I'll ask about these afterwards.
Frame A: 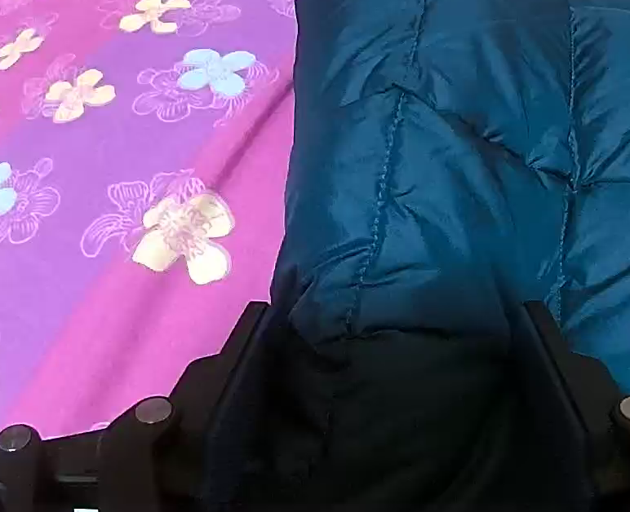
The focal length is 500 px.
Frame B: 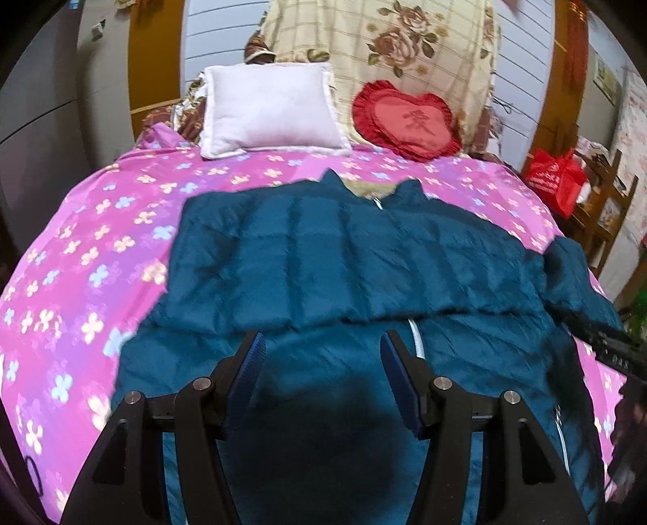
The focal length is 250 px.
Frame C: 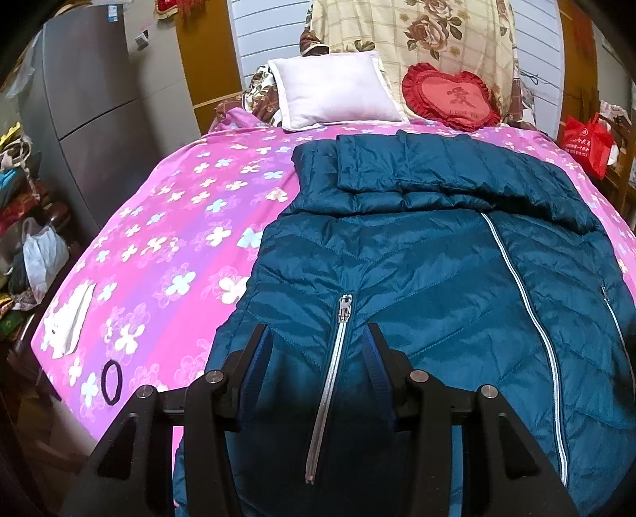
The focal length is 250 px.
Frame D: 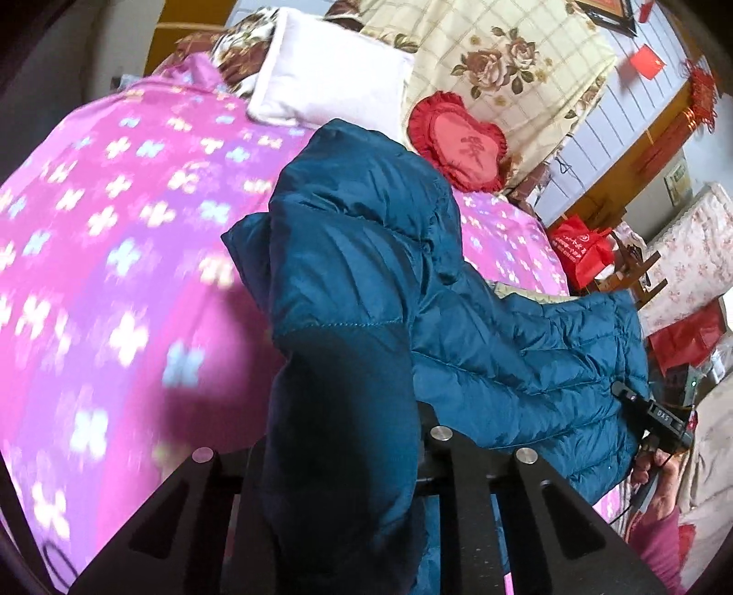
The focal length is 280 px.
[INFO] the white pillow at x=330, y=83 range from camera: 0.481m
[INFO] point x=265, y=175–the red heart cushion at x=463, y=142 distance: 0.754m
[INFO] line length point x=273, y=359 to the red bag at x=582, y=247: 1.445m
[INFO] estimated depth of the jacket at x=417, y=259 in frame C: 0.206m
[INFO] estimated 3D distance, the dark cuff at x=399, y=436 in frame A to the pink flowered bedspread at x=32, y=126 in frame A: 0.213m
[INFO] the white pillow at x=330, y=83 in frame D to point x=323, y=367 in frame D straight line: 0.659m
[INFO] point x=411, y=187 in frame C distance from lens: 0.266m
